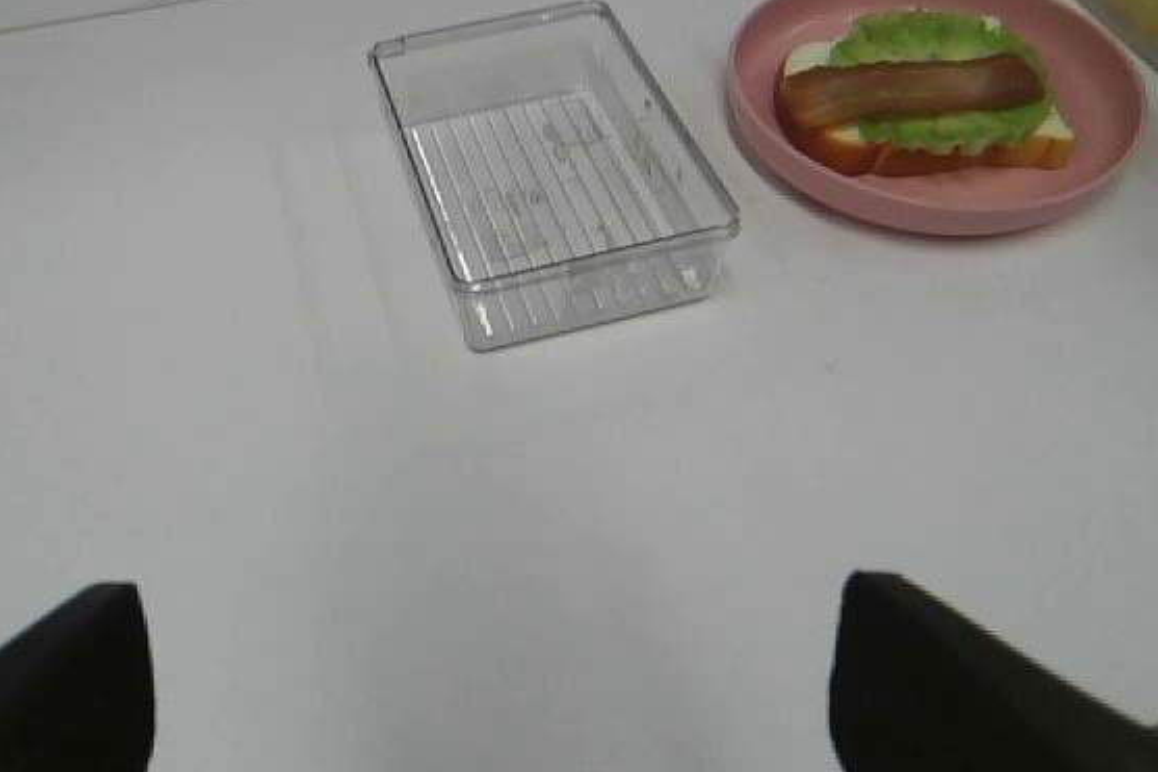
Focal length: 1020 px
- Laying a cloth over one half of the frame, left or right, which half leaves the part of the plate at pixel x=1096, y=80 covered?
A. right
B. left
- A
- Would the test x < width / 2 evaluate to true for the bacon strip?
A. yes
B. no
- B
